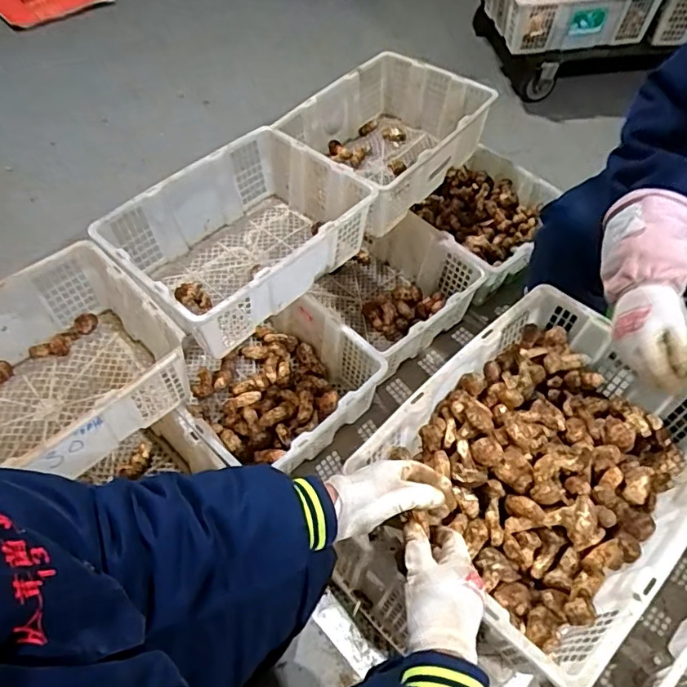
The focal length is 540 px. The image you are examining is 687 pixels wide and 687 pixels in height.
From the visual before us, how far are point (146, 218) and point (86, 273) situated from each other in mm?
172

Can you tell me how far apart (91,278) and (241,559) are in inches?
28.44

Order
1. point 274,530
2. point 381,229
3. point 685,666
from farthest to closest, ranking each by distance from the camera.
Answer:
point 381,229 → point 685,666 → point 274,530

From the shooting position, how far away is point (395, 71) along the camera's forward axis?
1418mm

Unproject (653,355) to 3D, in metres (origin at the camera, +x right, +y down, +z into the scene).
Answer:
(0.370, 0.015, 0.648)

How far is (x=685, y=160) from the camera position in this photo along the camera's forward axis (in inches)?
28.12

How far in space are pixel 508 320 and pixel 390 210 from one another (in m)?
0.486

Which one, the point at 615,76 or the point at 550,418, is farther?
the point at 615,76

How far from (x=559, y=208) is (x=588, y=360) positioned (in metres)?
0.244

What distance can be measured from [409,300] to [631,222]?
66.8cm

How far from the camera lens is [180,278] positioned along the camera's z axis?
3.790 feet

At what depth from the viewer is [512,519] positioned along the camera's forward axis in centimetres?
73.5

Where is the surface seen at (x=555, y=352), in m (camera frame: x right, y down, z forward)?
(0.349, 0.015, 0.893)

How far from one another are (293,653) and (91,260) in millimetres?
776

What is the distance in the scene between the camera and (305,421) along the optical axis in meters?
1.136

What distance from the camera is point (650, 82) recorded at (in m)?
0.723

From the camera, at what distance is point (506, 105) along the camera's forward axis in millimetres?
1923

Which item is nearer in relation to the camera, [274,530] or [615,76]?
[274,530]

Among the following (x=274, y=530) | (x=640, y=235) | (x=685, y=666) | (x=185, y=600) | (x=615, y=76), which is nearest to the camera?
(x=185, y=600)

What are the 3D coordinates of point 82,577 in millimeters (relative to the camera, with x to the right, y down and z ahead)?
(-155, 139, 312)

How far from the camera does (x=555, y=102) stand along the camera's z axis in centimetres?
189.2

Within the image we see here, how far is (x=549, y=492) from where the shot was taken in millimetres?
702

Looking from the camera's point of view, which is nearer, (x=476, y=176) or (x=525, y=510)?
(x=525, y=510)
